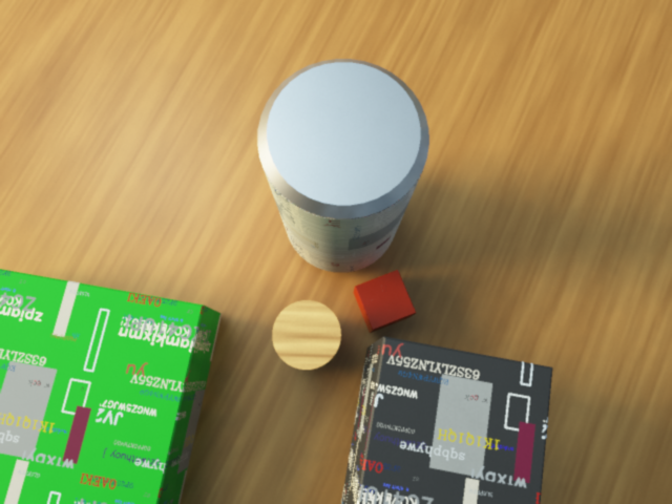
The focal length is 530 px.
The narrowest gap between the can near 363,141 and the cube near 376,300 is 1.1 cm.
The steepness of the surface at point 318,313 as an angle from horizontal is 0 degrees.
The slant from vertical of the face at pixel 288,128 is 90 degrees.
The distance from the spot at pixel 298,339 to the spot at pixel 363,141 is 9.6 cm.
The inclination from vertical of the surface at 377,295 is 90 degrees.
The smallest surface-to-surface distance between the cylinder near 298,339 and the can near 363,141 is 2.5 cm.
